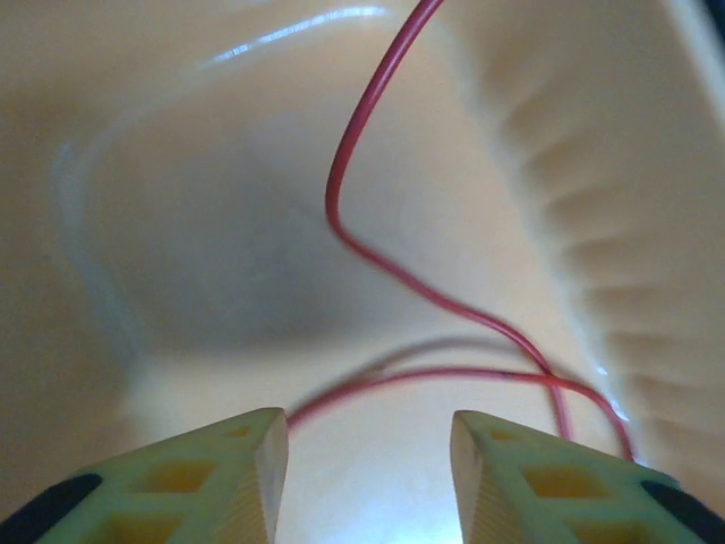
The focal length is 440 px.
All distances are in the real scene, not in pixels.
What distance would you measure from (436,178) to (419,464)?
3.54 inches

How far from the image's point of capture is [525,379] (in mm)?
141

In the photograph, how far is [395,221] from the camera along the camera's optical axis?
138 mm

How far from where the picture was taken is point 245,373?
5.17 inches

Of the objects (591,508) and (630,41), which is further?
(630,41)

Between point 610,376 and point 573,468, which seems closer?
point 573,468

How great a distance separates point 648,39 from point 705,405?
95 millimetres

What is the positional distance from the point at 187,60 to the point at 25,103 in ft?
0.13

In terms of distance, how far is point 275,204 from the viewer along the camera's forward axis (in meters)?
0.13

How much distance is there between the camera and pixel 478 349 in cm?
14.1

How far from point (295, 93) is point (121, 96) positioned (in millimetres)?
48

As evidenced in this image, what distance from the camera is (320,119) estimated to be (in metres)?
0.14

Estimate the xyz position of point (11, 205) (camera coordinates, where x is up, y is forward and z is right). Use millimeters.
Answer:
(16, 106, -85)

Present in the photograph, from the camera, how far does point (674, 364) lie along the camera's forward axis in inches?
4.74

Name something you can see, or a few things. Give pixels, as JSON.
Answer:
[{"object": "red strand", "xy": [331, 204]}]

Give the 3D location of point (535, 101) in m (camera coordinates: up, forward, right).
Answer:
(0.047, 0.120, 0.047)

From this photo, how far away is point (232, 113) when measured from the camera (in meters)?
0.13

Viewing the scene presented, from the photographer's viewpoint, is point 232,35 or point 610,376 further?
point 610,376
